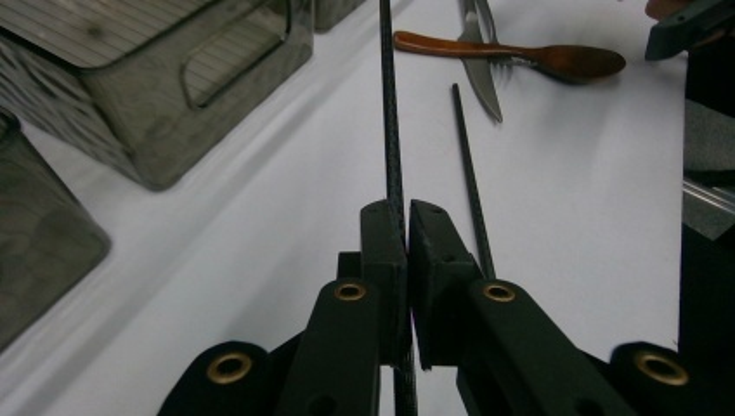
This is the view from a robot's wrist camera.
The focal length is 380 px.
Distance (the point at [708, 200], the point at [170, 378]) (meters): 1.490
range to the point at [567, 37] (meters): 0.328
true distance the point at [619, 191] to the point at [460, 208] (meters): 0.112
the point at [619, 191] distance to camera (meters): 0.239
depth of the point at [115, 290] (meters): 0.167
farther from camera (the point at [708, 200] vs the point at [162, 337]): point at [708, 200]
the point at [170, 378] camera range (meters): 0.152
